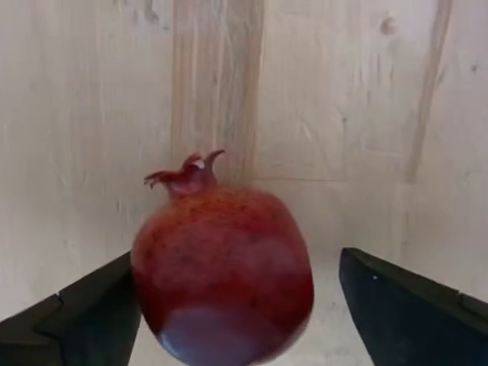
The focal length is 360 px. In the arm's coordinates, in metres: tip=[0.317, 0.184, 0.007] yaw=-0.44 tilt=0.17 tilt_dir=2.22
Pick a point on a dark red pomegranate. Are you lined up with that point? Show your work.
Dark red pomegranate: at (223, 278)
Spot straight below the gripper: (241, 261)
Error right in the image ≈ -0.003 m
Error up in the image ≈ 0.011 m (measured parallel to the ground, though from here the point appears below the landing spot)
Image right, in the arm's axes = (cos(yaw), sin(yaw)) = (cos(-0.44), sin(-0.44)) = (0.905, -0.426)
Image up, in the arm's axes = (-sin(yaw), cos(yaw)) = (0.426, 0.905)
Move = error right × image right + error up × image up = -0.003 × (0.905, -0.426) + 0.011 × (0.426, 0.905) = (0.002, 0.011) m
New position = tip + move = (0.317, 0.184) + (0.002, 0.011) = (0.319, 0.195) m
Distance to move = √(0.002² + 0.011²) = 0.011 m
Lined up (within 0.02 m)? 0.011 < 0.02, so yes
